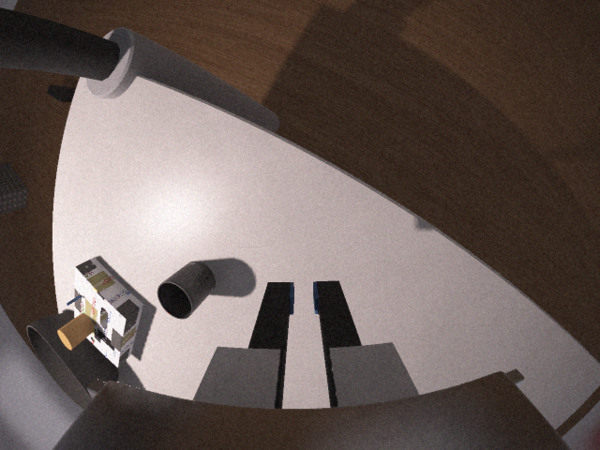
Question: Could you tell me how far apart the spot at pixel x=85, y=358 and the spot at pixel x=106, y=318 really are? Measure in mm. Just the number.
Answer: 121

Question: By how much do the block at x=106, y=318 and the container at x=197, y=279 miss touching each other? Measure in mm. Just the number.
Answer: 94

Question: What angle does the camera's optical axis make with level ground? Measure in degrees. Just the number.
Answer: 73

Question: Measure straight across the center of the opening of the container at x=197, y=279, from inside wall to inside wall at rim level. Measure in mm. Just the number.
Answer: 38

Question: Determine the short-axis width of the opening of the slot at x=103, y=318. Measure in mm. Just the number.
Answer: 16

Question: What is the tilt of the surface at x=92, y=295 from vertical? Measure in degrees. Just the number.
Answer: 90

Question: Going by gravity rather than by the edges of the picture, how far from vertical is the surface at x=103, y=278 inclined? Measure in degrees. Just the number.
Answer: 0

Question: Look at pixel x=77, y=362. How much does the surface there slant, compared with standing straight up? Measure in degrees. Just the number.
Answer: 6

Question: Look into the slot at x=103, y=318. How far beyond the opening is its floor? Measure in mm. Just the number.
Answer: 15

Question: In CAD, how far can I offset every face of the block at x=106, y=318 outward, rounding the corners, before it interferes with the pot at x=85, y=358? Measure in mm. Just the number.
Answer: 26

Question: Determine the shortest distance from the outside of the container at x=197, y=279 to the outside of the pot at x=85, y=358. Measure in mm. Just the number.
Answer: 278

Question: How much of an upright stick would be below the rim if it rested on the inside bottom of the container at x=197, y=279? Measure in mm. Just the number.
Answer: 46

